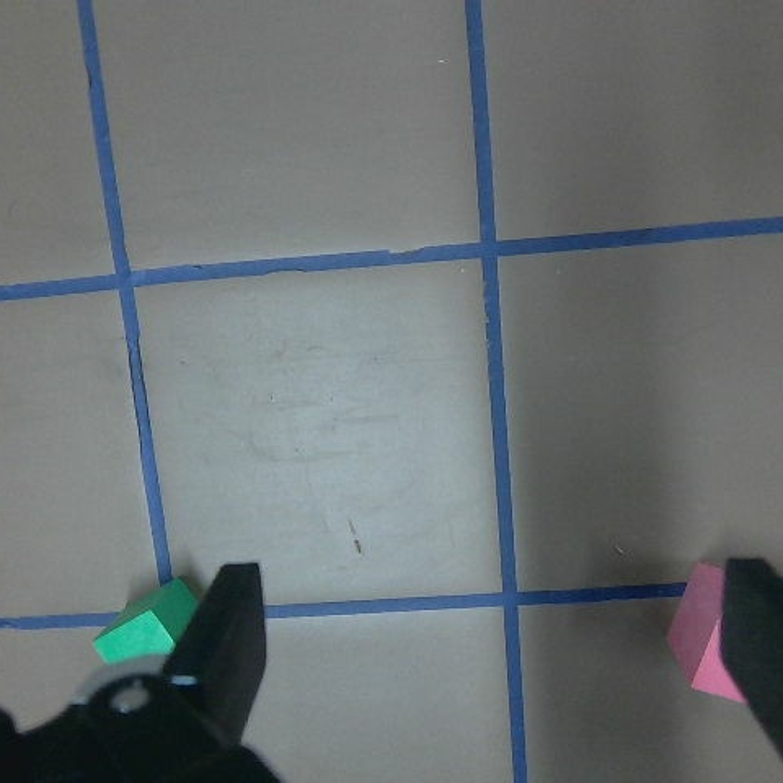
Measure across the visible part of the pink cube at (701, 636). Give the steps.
True size ~ 7.6 cm
Edge pixels: (691, 573), (710, 692)
Size in pixels = sqrt((710 - 691)**2 + (692 - 573)**2) = 121 px
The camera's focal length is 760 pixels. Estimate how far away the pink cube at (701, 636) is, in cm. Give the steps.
Distance from the camera = focal length * true size / size in pixels = 760 * 7.6 / 121 = 47.7 cm
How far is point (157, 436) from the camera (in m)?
0.521
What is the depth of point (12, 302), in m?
0.509
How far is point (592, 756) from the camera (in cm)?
54.8
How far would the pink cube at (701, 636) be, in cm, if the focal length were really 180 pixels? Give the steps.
Distance from the camera = focal length * true size / size in pixels = 180 * 7.6 / 121 = 11.3 cm
